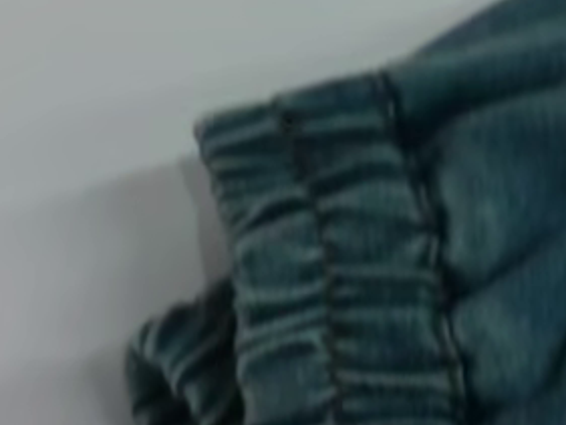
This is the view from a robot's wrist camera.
Operator: How far back from the lens is the spot at pixel (27, 137)?
Robot: 28.8cm
Operator: Camera-to-spot at pixel (351, 29) range?
Robot: 30.8cm
Operator: What's the camera depth reading for the spot at pixel (148, 238)?
Robot: 27.5cm
Operator: Is the spot at pixel (121, 176) more in the foreground than the spot at pixel (421, 95)?
Robot: no
Operator: Looking at this photo, what's the depth of the spot at pixel (202, 31)?
Robot: 30.6cm
Operator: The spot at pixel (268, 5): less than 20cm from camera?
Robot: no
